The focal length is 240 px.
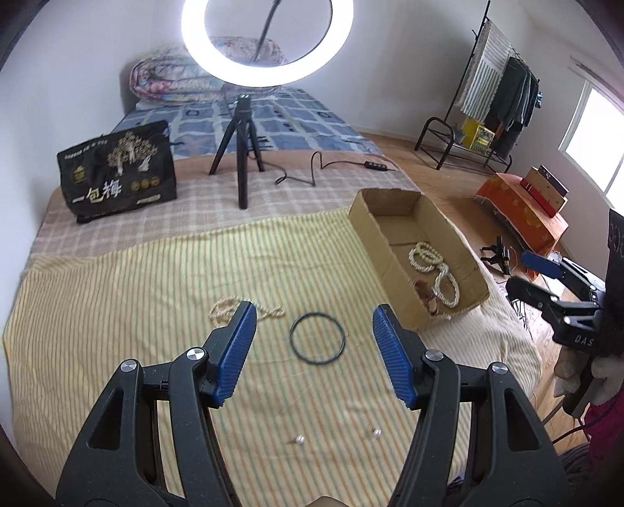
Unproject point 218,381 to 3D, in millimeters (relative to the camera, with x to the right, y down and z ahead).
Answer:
(-29, 42, 62)

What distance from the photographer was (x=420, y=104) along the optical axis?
1.75m

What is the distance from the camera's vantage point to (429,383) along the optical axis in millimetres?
60

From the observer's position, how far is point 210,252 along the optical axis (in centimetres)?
33.2

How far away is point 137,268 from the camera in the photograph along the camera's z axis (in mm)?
279

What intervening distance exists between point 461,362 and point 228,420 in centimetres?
32.9

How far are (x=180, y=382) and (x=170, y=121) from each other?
92.8 cm

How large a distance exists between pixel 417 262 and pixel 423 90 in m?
2.04

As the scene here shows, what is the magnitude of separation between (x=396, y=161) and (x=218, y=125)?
1.28 metres

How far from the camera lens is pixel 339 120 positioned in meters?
0.97

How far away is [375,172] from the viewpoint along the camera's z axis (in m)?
0.62

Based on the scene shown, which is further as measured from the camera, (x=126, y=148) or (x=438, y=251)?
(x=438, y=251)

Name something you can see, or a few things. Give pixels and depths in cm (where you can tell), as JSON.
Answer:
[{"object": "thin pale chain", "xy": [233, 309]}, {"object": "yellow striped cloth", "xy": [117, 312], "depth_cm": 22.9}, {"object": "cardboard box", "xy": [360, 218], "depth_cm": 39.9}, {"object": "orange box", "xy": [522, 214]}, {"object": "black tripod", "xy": [243, 155], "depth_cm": 38.8}, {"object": "white bead necklace", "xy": [444, 276]}]

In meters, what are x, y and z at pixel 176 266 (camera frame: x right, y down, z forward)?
(-0.193, 0.028, 0.300)

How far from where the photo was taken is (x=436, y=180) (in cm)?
152.5

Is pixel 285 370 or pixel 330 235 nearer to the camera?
pixel 285 370

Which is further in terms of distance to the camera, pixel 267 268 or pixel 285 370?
pixel 267 268

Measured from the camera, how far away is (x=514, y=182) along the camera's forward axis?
1300mm
